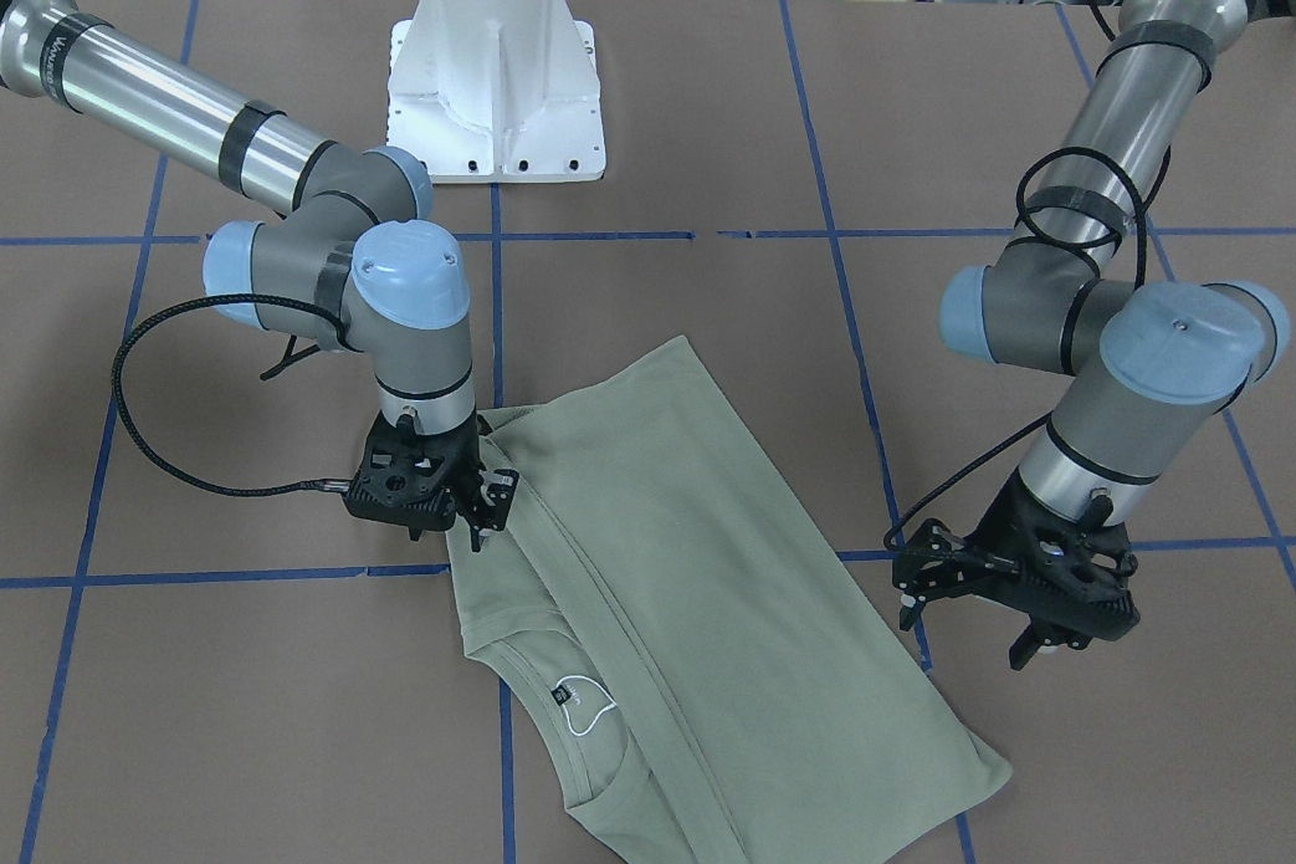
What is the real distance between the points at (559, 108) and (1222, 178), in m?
0.85
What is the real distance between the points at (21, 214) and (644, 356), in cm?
72.8
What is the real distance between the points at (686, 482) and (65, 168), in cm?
81.5
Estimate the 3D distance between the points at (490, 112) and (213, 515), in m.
0.54
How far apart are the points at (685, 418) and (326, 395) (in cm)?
37.7
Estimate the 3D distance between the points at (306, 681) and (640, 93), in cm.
82.1
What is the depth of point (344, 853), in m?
0.72
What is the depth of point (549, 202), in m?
1.02
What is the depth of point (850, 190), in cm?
106.1
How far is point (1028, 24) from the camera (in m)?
1.19
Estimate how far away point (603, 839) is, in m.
0.73
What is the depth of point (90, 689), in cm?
77.1
